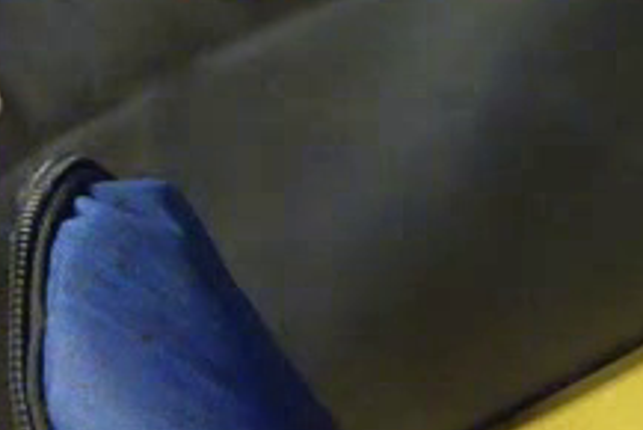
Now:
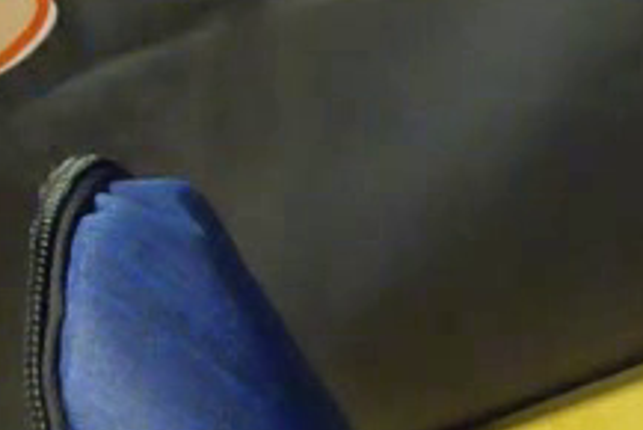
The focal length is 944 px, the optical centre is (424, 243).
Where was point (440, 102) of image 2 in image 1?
[378, 134]
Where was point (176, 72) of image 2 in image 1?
[122, 139]
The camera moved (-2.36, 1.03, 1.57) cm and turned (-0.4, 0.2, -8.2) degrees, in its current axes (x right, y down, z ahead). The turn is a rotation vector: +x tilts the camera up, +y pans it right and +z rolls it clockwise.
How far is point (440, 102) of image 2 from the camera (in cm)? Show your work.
Match in image 1: (378, 134)
Lens distortion: too large to triangulate
Depth by eye ≈ 47.0 cm
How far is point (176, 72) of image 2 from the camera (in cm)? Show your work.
Match in image 1: (122, 139)
Lens distortion: too large to triangulate
Depth by eye ≈ 44.0 cm
